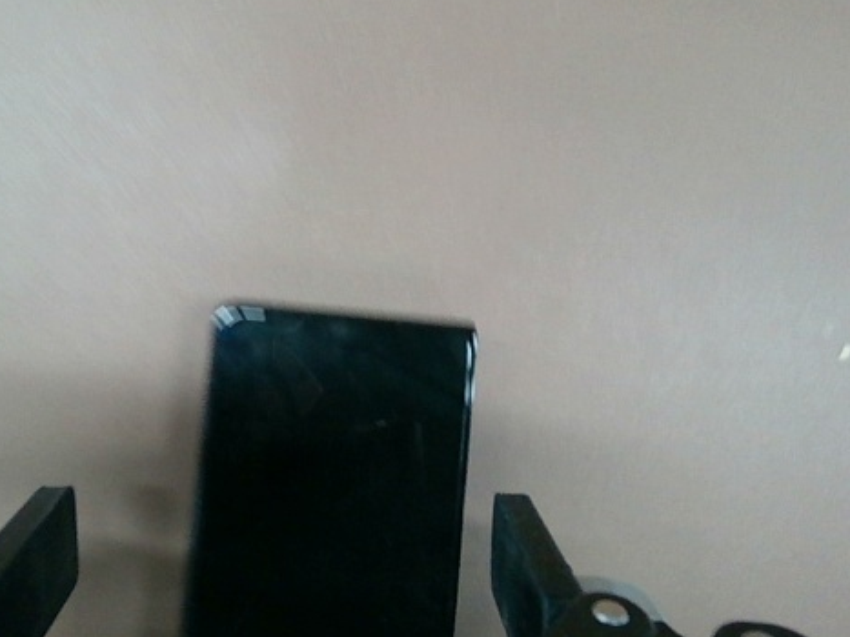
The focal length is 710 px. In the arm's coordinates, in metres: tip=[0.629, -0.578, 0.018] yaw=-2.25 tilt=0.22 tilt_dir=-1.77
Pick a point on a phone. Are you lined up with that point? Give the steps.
Phone: pixel (337, 490)
Where the gripper would land: (287, 507)
Gap right in the picture: about 0.010 m
Gap up in the picture: about 0.007 m
Picture right, in the arm's axes = (cos(yaw), sin(yaw)) = (cos(-2.25), sin(-2.25)) = (-0.628, -0.778)
Picture up, in the arm's axes = (-sin(yaw), cos(yaw)) = (0.778, -0.628)
Move = gap right * picture right + gap up * picture up = 0.010 * (-0.628, -0.778) + 0.007 * (0.778, -0.628) = (-0.001, -0.012) m
New position = tip + move = (0.629, -0.578) + (-0.001, -0.012) = (0.628, -0.590) m
Distance to move = sqrt((-0.001)^2 + (-0.012)^2) = 0.012 m
Lined up (within 0.02 m)? 0.012 < 0.02, so yes
